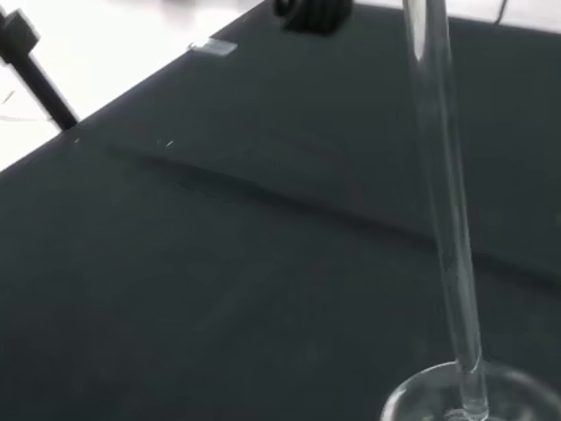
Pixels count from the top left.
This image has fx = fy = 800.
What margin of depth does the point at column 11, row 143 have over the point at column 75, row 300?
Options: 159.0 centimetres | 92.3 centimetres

159.0 centimetres

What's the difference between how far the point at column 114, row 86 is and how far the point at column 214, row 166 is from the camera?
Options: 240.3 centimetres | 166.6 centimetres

166.6 centimetres

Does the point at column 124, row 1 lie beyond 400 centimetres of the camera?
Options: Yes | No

No

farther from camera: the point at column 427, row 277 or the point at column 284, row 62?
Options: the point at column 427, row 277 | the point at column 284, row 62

the point at column 284, row 62

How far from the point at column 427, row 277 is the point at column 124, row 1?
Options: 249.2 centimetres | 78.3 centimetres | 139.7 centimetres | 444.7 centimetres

249.2 centimetres

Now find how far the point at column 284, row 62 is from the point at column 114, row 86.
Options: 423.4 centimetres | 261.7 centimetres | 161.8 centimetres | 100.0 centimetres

161.8 centimetres

